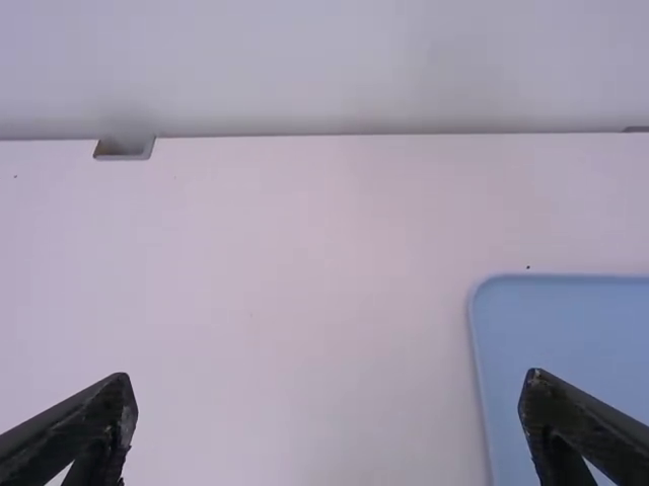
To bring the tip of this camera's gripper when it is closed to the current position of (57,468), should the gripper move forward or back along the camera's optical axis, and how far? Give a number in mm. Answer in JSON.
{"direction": "back", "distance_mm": 25}

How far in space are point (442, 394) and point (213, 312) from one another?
0.201m

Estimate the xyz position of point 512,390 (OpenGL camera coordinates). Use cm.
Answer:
(14.5, -11.1, -30.6)

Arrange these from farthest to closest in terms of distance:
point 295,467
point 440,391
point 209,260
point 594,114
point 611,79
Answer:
point 594,114 → point 611,79 → point 209,260 → point 440,391 → point 295,467

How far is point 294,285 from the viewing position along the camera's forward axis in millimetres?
356

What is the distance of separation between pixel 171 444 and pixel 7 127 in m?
0.425

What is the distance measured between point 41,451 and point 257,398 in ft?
0.853

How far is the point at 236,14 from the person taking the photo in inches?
13.69

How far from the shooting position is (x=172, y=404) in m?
0.311

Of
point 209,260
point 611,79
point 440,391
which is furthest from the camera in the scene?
point 611,79

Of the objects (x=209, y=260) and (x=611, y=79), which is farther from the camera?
(x=611, y=79)

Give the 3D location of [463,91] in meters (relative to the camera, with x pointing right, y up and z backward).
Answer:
(0.145, 0.164, -0.416)

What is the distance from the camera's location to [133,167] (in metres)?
0.427

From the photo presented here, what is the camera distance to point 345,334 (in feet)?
1.092

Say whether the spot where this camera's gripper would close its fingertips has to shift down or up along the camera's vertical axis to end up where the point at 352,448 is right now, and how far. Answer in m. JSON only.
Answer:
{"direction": "down", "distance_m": 0.114}

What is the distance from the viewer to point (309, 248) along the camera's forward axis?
1.225 feet

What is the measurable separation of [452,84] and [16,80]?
452mm

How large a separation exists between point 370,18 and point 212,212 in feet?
0.760

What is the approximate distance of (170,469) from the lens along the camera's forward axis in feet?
0.949

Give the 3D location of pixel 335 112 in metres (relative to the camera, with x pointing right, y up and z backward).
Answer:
(0.010, 0.150, -0.442)

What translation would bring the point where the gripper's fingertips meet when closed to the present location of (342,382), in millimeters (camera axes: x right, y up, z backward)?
(12, -72, -220)

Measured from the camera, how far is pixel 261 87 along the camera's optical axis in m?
0.414

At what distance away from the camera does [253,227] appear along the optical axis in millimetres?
387

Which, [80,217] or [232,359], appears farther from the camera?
[80,217]

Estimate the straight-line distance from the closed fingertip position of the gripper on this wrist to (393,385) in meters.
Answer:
0.236

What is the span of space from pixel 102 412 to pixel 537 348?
1.074 ft

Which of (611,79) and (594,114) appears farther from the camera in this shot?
(594,114)
